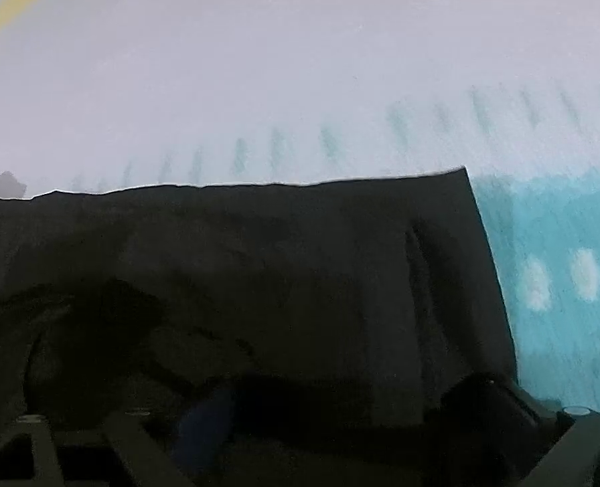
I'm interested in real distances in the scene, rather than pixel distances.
Let me check the distance from pixel (568, 28) to pixel (142, 165). Tell me briefly. Estimated: 23.0 centimetres.
Let me check the distance from pixel (385, 459) to pixel (390, 110). Tell me briefly. Estimated: 14.9 centimetres.
Let me check the distance from pixel (145, 67) to pixel (407, 114). Tell me briefly. Estimated: 16.7 centimetres.
Camera distance of pixel (568, 28)? Tell me briefly. It's 21.5 centimetres away.
pixel (82, 61) vs pixel (407, 114), which is further away
Tell me briefly. My answer is pixel (82, 61).
So how far away from us is pixel (385, 459) in this picture? Tell me briefly. 13.4 centimetres, roughly.
is the camera less than 60 centimetres away from pixel (145, 67)
(yes/no) Yes
